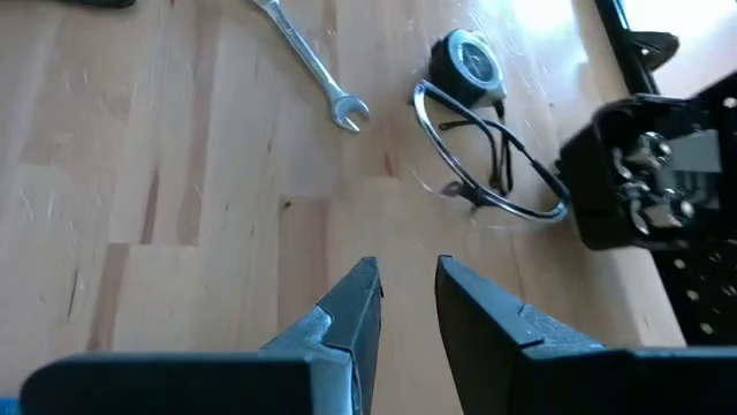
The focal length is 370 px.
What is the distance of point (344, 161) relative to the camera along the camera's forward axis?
0.854ft

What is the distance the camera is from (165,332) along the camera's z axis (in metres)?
0.186

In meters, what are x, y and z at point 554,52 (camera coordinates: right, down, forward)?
(0.198, -0.172, 0.410)

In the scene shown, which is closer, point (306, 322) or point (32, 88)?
point (306, 322)

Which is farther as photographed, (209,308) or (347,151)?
(347,151)

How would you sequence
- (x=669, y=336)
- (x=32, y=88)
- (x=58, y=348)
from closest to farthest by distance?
1. (x=58, y=348)
2. (x=32, y=88)
3. (x=669, y=336)

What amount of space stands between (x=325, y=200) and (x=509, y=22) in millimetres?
303

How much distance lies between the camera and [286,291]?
0.215 metres

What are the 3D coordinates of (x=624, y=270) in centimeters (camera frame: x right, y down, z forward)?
(22.0, 5.5, 32.8)

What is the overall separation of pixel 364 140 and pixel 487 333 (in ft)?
0.719

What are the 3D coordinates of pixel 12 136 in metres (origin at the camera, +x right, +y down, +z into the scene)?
(-0.189, -0.037, 0.192)

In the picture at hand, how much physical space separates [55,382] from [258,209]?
0.643ft

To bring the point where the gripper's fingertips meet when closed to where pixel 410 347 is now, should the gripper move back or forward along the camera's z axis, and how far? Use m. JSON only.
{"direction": "forward", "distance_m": 0.122}

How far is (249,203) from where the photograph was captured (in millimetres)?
225

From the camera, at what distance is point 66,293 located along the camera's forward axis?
177 millimetres

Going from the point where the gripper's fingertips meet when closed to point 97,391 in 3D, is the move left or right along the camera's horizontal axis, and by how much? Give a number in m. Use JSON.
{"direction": "left", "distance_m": 0.037}

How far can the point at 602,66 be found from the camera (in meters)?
0.438

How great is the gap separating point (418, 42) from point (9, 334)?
333mm

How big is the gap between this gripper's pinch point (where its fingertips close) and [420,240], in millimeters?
153

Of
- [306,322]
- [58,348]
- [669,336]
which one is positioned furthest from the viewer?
[669,336]

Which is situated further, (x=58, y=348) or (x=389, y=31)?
(x=389, y=31)

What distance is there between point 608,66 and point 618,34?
54mm

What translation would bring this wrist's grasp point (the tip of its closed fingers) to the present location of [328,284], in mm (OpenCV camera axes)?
(-39, 27, 117)

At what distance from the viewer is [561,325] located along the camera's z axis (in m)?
0.066

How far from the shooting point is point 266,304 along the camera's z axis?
209 millimetres

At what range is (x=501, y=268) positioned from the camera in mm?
278

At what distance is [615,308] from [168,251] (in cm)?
33.4
